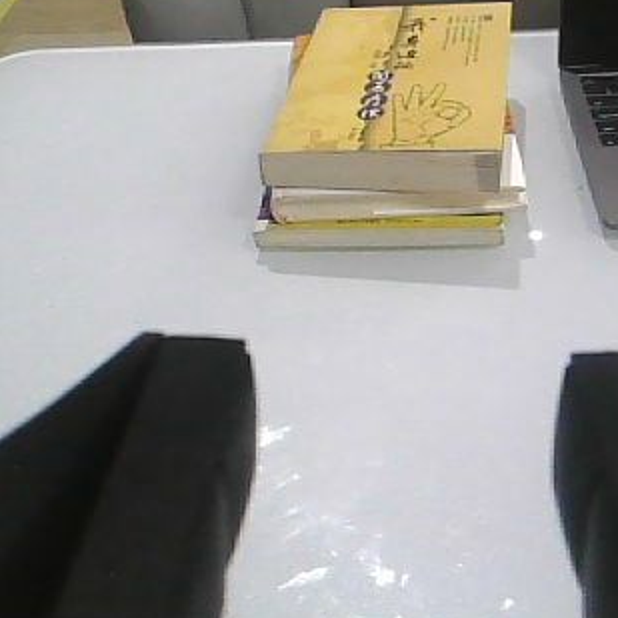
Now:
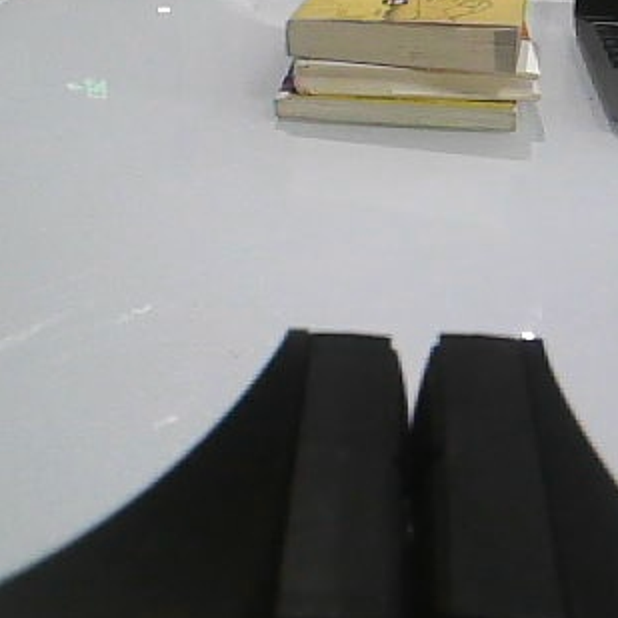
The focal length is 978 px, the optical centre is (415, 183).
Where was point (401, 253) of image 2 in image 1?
[393, 442]
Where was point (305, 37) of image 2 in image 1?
[279, 168]
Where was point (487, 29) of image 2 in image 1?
[467, 153]
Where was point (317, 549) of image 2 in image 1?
on the gripper
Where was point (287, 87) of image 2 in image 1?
[265, 214]
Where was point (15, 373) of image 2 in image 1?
out of view
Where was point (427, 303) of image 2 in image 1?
[422, 516]
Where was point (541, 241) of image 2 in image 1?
[535, 411]
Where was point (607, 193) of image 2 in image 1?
[600, 331]
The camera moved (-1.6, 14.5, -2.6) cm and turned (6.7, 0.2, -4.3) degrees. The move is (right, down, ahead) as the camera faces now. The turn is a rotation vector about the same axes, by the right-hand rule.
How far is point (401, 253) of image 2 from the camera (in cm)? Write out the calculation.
Same point in image 1: (393, 442)
Lens distortion: small
Corrected for the turn = (393, 442) rotated by (-6.7, -0.2, 4.3) degrees = (364, 566)
Shift in y = 566 − 253 = 313 px
Pixels from centre = 566 − 183 = 383 px
Depth = (focal length × move down − pixels from centre × move ahead) / shift = (978 × 14.5 − 383 × (-2.6)) / 313 = (14181 − (-995.8)) / 313 = 15176.8 / 313 = 48.5 cm
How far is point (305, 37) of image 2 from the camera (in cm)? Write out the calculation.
Same point in image 1: (279, 168)
Lens distortion: small
Corrected for the turn = (279, 168) rotated by (-6.7, -0.2, 4.3) degrees = (272, 272)
Shift in y = 272 − 37 = 235 px
Pixels from centre = 272 − 183 = 89 px
Depth = (focal length × move down − pixels from centre × move ahead) / shift = (978 × 14.5 − 89 × (-2.6)) / 235 = (14181 − (-231.4)) / 235 = 14412.4 / 235 = 61.3 cm
